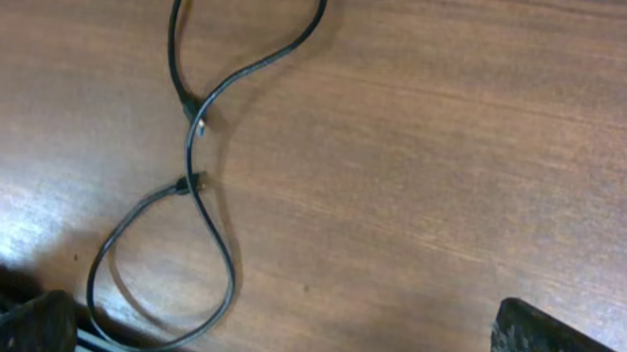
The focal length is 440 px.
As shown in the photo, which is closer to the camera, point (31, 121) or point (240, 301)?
point (240, 301)

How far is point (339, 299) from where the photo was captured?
1.101 feet

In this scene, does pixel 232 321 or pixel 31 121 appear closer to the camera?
pixel 232 321

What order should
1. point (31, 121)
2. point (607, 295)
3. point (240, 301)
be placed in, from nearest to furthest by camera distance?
1. point (607, 295)
2. point (240, 301)
3. point (31, 121)

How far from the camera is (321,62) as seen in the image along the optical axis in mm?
350

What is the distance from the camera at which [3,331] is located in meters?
0.070

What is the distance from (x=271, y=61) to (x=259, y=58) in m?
0.012

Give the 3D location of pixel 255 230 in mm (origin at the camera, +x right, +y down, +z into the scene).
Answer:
(-48, 44, 356)

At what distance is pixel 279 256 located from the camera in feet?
1.147

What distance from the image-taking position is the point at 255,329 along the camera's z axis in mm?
351

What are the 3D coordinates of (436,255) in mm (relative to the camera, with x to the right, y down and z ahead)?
(87, 56, 320)

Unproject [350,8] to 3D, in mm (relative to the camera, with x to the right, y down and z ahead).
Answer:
(29, -133, 346)

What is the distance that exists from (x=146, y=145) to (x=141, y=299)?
13.6 centimetres

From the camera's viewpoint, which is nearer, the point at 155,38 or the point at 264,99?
the point at 264,99

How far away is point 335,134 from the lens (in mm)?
343

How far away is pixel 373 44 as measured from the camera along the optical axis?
34.0 cm

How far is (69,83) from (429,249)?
1.199 ft

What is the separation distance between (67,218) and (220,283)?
170mm

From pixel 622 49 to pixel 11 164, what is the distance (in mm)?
533

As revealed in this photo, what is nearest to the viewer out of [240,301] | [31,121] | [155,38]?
[240,301]

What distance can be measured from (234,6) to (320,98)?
11.6cm

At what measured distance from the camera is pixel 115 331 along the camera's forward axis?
15.15 inches

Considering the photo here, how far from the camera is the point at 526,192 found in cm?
30.7
